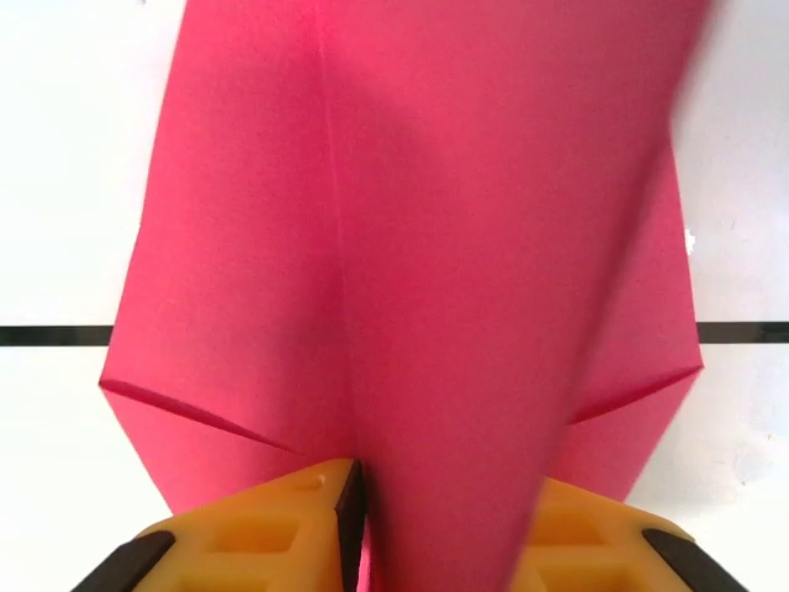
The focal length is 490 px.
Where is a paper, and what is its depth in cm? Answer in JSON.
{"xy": [392, 216], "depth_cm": 6.9}
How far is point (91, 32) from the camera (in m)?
0.080
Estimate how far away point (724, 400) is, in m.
0.088
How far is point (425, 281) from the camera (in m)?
0.064
